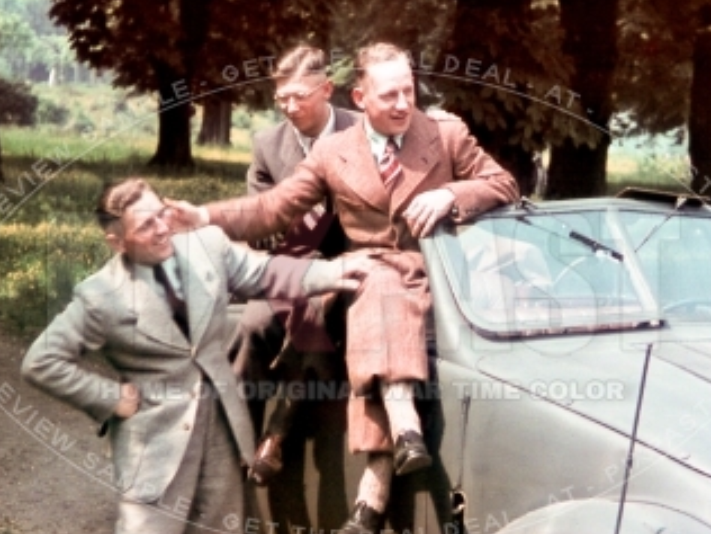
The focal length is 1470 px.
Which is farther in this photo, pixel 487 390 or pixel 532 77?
pixel 532 77

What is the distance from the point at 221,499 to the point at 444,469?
801 mm

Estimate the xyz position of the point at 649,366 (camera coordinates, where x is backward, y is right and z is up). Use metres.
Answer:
(-4.75, 0.95, -0.32)

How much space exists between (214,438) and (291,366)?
55cm

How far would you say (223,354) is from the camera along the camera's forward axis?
518 cm

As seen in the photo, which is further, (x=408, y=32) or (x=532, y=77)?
(x=408, y=32)

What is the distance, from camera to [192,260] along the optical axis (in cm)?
511

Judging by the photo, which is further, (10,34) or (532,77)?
(10,34)

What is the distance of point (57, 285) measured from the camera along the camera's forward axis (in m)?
12.2

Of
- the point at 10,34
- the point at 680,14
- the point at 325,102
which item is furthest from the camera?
the point at 10,34

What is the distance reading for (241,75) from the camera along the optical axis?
2105 cm

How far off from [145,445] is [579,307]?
5.15 ft

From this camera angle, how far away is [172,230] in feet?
16.8

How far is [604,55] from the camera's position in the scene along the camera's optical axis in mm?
13868

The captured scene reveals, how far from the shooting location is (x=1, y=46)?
1386 inches

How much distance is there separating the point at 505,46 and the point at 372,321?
289 inches

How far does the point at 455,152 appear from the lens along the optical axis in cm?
549

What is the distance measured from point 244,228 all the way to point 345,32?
82.1 feet

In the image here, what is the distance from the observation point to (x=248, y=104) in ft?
85.3

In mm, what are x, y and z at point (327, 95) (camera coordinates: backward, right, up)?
(-5862, -112, 677)

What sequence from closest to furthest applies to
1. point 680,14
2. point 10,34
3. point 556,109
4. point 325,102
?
point 325,102, point 556,109, point 680,14, point 10,34

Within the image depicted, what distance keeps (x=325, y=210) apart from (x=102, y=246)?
8117 mm

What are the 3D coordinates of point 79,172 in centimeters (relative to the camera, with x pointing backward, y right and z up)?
(-2137, -399, 137)
